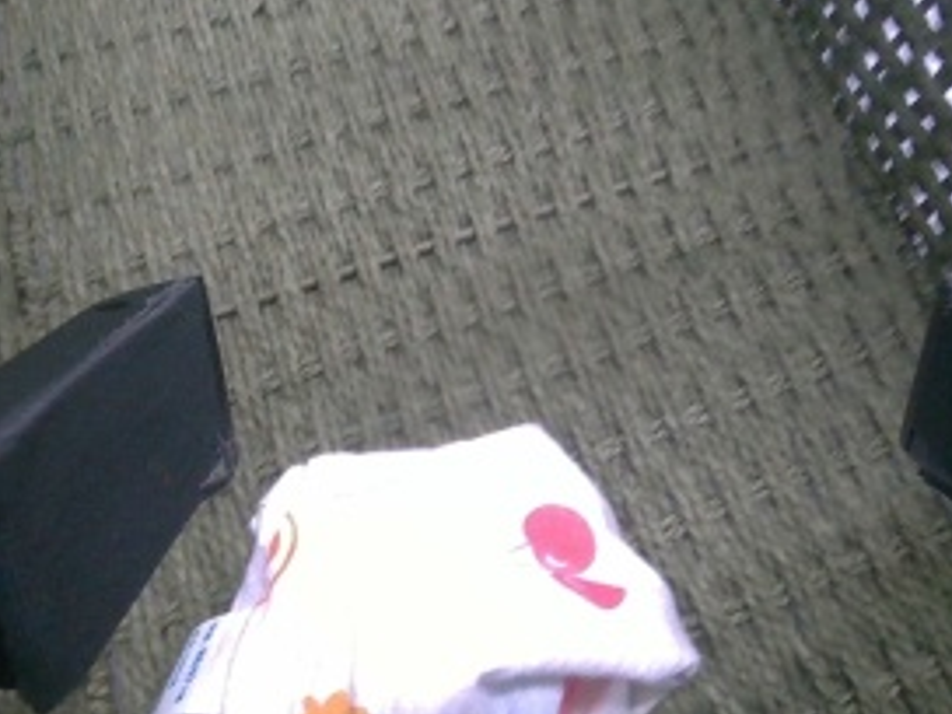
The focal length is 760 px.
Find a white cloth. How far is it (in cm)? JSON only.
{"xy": [463, 652], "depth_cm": 12.9}
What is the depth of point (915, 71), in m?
0.202
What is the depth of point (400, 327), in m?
0.212
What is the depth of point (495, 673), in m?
0.128
